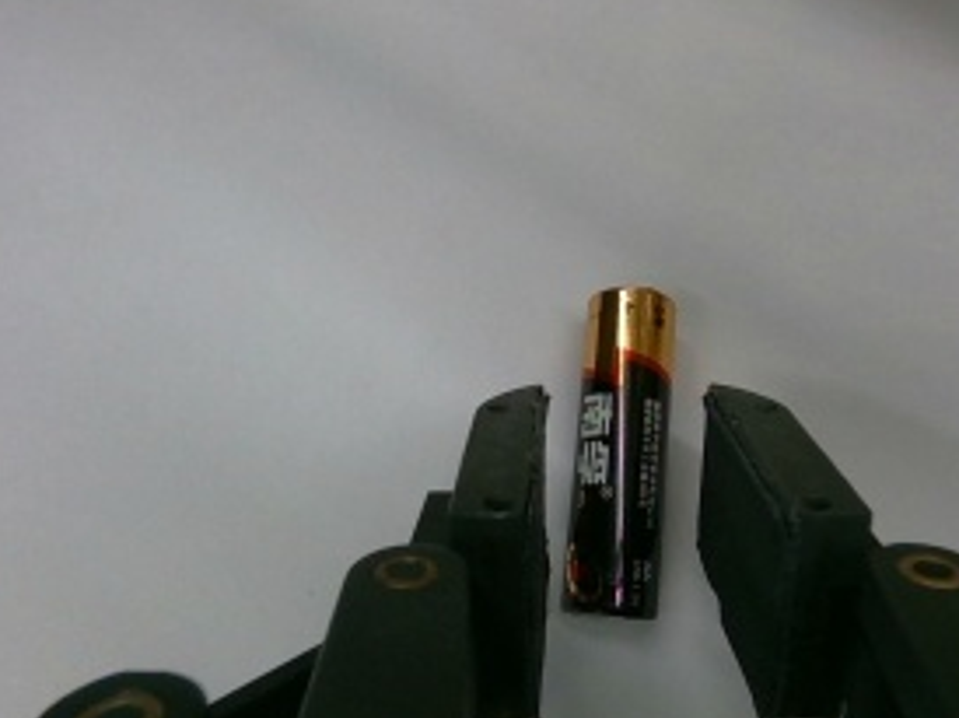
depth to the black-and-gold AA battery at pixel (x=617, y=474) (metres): 0.11
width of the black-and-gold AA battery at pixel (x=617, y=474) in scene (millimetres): 13
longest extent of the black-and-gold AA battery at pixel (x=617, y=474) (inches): 2
